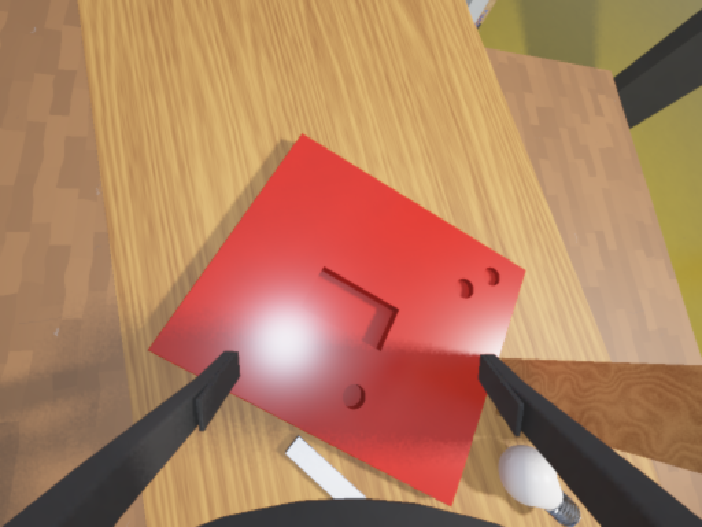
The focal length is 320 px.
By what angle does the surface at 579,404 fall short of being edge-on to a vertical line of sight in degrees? 0
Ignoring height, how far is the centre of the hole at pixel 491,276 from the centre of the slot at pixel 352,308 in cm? 9.0
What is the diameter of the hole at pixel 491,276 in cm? 1.2
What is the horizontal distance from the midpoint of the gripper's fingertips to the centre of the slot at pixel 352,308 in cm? 2.8
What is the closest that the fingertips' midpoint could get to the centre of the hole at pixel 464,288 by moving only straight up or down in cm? 8.4
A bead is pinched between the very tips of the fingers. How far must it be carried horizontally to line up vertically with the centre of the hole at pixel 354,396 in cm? 1.8
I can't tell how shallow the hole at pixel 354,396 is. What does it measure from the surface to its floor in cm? 0.9
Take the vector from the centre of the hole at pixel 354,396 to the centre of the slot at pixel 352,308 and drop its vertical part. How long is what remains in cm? 4.4
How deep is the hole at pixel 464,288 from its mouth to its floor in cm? 0.5
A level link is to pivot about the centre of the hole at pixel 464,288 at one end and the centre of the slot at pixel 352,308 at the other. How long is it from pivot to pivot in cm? 7.0
